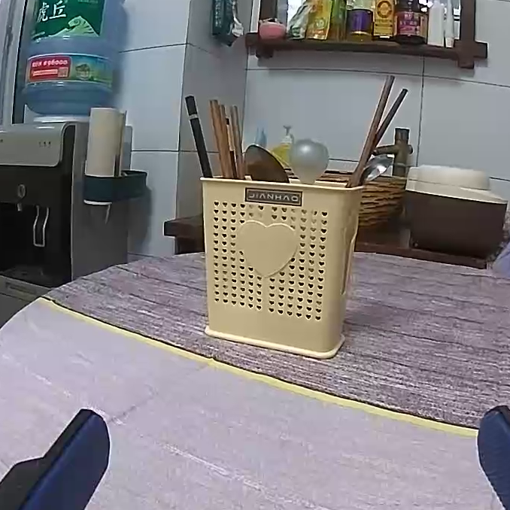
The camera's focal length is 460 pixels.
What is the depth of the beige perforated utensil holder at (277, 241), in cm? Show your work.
Real size ≈ 13.5 cm
Edge pixels: (205, 262), (349, 273)
Size in the image = √((349 − 205)² + (273 − 262)²) = 144 px
Distance = focal length × real size ÷ size in the image = 460 × 13.5 ÷ 144 = 43.1 cm
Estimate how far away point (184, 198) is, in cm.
124.2
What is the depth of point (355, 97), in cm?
138.3
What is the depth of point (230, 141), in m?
0.468
